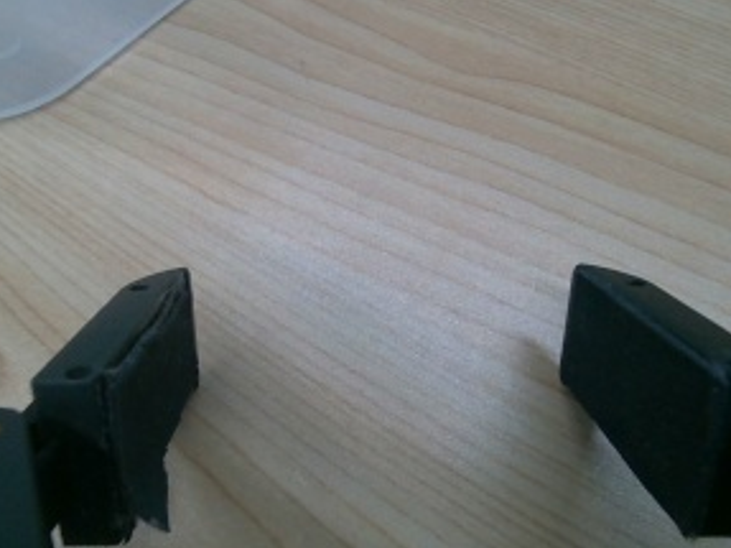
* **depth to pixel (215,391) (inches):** 4.1
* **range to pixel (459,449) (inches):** 4.0
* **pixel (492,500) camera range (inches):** 3.9
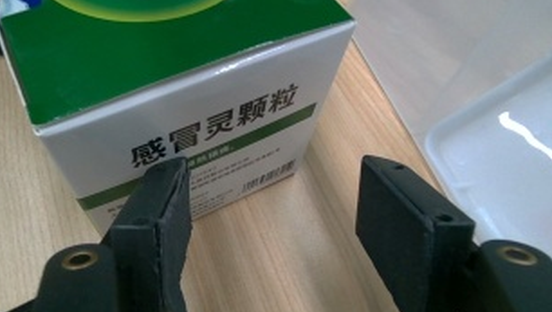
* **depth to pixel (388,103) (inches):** 7.5
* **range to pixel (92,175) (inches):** 2.9
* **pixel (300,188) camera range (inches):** 6.3
